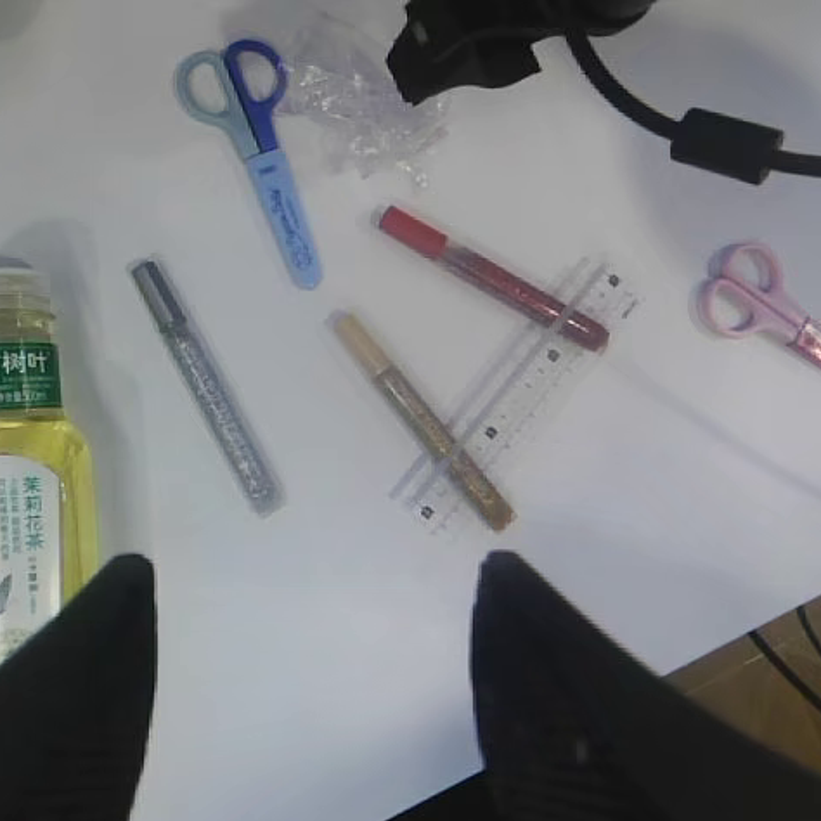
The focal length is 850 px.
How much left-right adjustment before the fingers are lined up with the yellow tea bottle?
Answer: Left by 12 cm
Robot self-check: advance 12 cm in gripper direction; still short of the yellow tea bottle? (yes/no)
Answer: Yes
